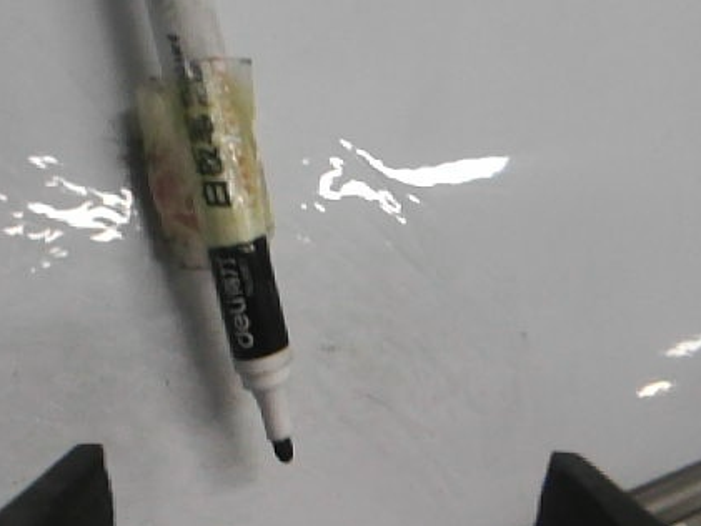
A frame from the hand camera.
marker position in the image = x=213, y=190
which farther the surface at x=338, y=525 vs the surface at x=89, y=298 = the surface at x=338, y=525
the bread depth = not in the image
